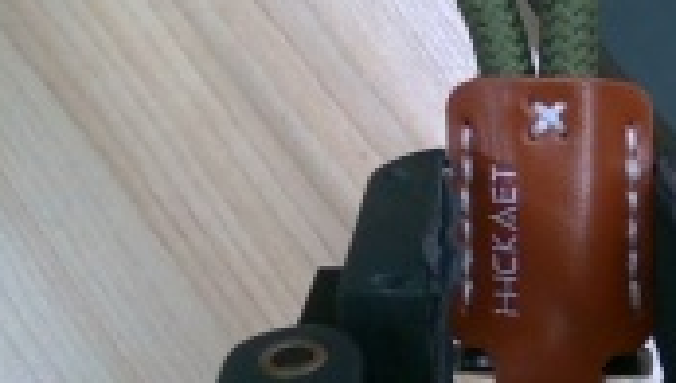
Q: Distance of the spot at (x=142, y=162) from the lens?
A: I'd say 25.9 centimeters.
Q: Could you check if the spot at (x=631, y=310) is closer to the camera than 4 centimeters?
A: no
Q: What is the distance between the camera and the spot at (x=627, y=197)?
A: The depth is 9.2 centimeters.
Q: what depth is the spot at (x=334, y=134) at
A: It's 25.1 centimeters away.
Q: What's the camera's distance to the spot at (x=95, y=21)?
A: Maybe 26.8 centimeters.
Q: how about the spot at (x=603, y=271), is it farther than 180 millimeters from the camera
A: no
